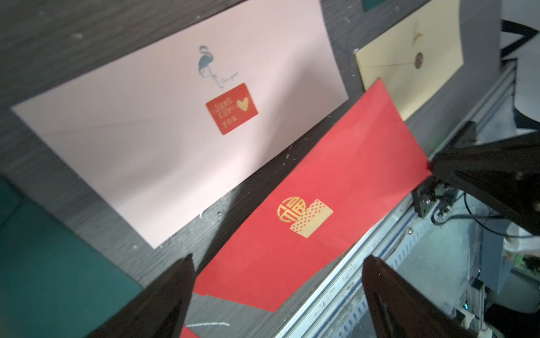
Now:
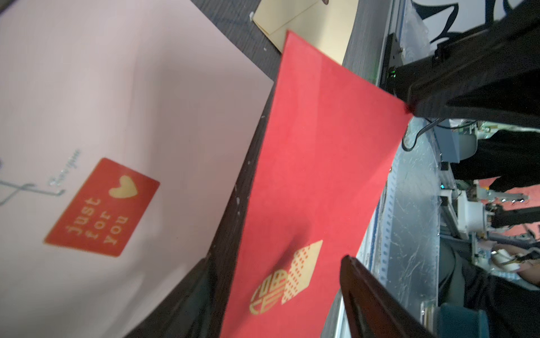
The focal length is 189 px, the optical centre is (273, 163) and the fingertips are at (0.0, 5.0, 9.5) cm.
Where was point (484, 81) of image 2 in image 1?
[482, 166]
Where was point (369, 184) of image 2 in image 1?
[382, 201]
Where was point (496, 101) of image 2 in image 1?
[488, 185]
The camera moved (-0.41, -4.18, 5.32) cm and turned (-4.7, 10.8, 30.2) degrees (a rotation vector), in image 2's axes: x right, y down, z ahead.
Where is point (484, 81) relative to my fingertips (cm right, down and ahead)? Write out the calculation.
Same point in image 1: (482, 166)
Lens distortion: small
With the camera's turn undone = (482, 166) rotated by (4.7, -10.8, -30.2) degrees = (395, 69)
Parallax in x = 395 - 484 = -89 px
Pixels from centre = 395 - 273 = 122 px
Depth = (focal length × move right - pixels from centre × move ahead) / parallax = (189 × (-0.41) - 122 × 5.32) / (-89) = (-77.49 - 649.04) / (-89) = -726.53 / (-89) = 8.2 cm
Right of the camera ≈ 9.1 cm
Down from the camera ≈ -3.3 cm
From the fingertips = (right, down, depth) - fingertips = (9.1, -3.3, 8.2) - (0.0, 5.0, 9.5) = (9.1, -8.3, -1.3) cm
Would the fingertips close on that exact spot? no
